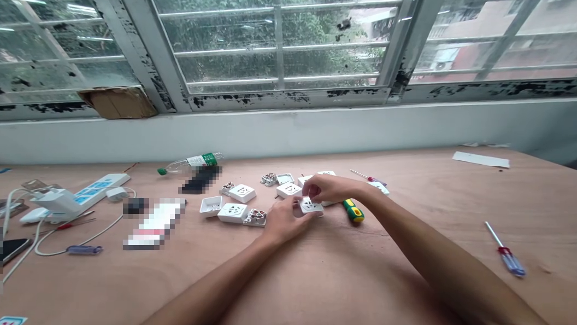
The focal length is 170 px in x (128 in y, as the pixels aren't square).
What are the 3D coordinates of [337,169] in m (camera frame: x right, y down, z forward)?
(0.163, 0.035, 0.586)

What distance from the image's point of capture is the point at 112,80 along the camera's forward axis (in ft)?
1.93

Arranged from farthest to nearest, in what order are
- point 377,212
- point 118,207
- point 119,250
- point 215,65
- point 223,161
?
point 223,161, point 215,65, point 118,207, point 119,250, point 377,212

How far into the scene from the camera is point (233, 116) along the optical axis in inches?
24.85

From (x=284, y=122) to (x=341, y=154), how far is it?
28.7cm

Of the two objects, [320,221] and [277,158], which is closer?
[320,221]

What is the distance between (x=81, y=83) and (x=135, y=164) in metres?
0.40

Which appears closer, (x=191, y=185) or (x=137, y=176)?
(x=191, y=185)

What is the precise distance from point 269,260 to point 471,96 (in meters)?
1.05

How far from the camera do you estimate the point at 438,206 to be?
411 mm

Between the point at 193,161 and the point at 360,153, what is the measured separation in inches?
25.56

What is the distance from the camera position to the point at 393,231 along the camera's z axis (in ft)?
0.82

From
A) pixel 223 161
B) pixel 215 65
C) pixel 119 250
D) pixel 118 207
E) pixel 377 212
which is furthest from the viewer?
pixel 223 161

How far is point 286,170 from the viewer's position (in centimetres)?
60.2

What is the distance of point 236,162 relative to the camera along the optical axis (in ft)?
2.29

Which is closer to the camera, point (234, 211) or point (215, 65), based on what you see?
point (234, 211)

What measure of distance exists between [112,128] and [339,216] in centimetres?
89.9

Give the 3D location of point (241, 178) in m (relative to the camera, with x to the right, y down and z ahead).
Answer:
(-0.156, 0.070, 0.558)

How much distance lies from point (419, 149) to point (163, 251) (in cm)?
94.2

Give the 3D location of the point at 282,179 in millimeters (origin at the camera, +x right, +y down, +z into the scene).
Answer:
(-19, 67, 502)

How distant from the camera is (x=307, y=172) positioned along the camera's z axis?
571mm

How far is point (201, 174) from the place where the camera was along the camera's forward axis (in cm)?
58.9

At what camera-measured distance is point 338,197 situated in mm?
299
